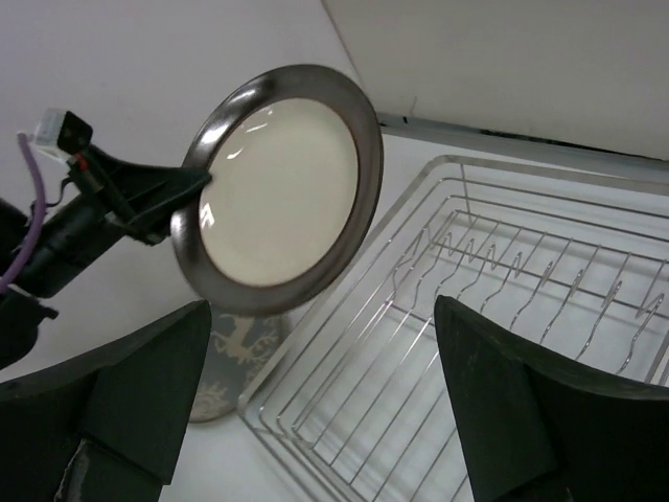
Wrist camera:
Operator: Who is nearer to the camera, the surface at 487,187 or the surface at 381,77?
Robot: Between the surface at 381,77 and the surface at 487,187, the nearer to the camera turns out to be the surface at 487,187.
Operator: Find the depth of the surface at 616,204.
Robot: From the viewpoint of this photo, the surface at 616,204 is 19.9 inches away.
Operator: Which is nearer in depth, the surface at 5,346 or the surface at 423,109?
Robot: In the comparison between the surface at 5,346 and the surface at 423,109, the closer to the camera is the surface at 5,346.
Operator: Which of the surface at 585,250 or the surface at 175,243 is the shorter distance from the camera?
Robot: Between the surface at 585,250 and the surface at 175,243, the one closer to the camera is the surface at 175,243.
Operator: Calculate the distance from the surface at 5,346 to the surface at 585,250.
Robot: From the surface at 5,346 to the surface at 585,250 it is 23.6 inches.
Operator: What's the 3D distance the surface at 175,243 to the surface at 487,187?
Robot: Measured in 3D, the distance from the surface at 175,243 to the surface at 487,187 is 17.7 inches.
